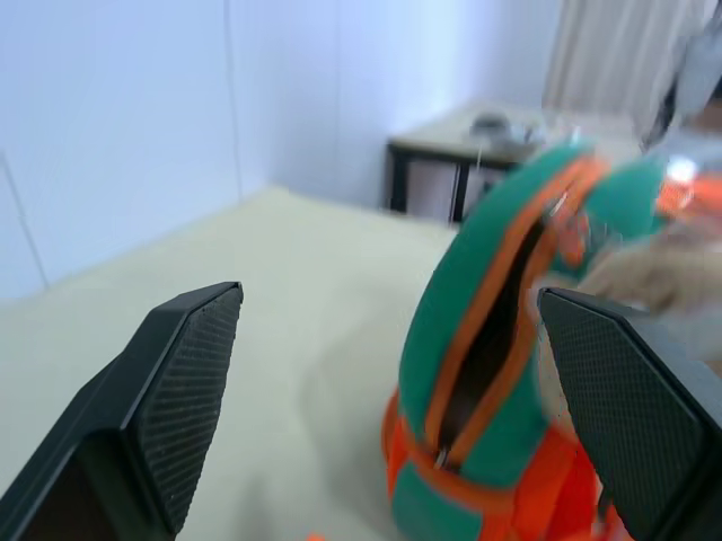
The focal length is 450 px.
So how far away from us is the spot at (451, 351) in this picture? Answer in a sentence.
The camera depth at the spot at (451, 351) is 0.196 m.
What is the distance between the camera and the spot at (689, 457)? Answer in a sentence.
From the viewpoint of this photo, the spot at (689, 457) is 0.060 m away.
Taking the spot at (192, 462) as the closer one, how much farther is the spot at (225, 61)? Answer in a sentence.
The offset in depth of the spot at (225, 61) relative to the spot at (192, 462) is 0.615 m.
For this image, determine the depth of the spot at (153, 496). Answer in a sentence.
Looking through the camera, the spot at (153, 496) is about 0.063 m away.
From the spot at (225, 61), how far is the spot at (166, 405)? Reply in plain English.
Straight-line distance, the spot at (225, 61) to the spot at (166, 405): 0.738 m.
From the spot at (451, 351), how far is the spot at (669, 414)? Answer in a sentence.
The Euclidean distance from the spot at (451, 351) to the spot at (669, 414) measures 0.134 m.
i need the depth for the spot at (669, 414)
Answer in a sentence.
The spot at (669, 414) lies at roughly 0.063 m from the camera.
